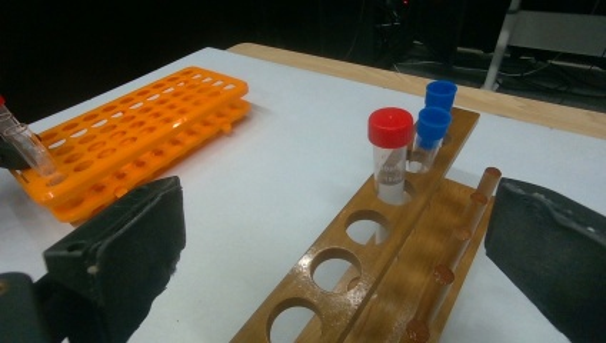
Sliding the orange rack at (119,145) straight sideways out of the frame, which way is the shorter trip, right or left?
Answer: left
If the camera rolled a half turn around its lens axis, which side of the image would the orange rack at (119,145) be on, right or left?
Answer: right
